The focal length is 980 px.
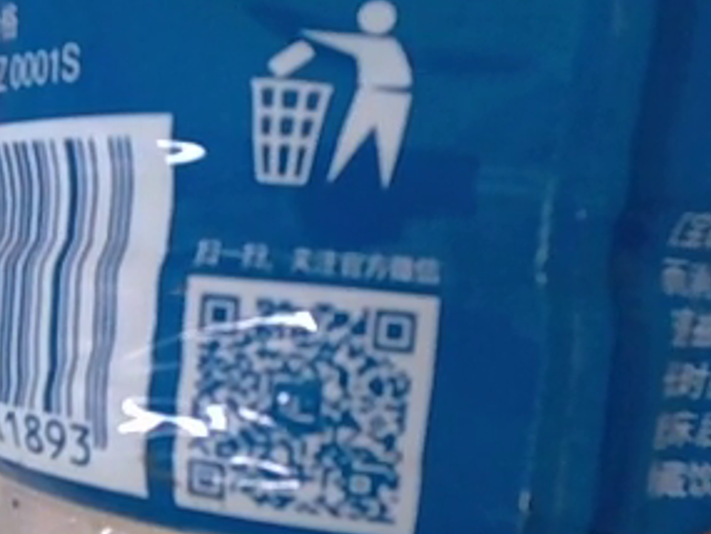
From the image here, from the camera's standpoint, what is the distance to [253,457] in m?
0.063

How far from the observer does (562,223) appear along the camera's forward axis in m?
0.067

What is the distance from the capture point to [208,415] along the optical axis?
63 millimetres

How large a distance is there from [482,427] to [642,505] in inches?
0.57

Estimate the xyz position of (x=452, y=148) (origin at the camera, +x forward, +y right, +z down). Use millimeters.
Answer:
(65, 6, -7)

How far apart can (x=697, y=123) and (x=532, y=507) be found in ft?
0.094

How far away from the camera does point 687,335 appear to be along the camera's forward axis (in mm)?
72

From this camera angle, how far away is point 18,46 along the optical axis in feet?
0.232

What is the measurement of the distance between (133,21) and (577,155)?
0.100 feet

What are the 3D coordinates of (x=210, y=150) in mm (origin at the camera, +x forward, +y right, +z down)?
(64, -9, -7)

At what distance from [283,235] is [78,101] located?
0.018 m

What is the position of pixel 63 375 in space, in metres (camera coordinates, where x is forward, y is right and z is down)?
(0.067, -0.021, 0.008)

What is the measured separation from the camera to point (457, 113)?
2.56 inches

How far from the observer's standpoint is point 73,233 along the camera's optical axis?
6.7 cm

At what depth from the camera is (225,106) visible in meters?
0.064

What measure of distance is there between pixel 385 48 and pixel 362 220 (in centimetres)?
1.1

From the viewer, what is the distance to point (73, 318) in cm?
6.7
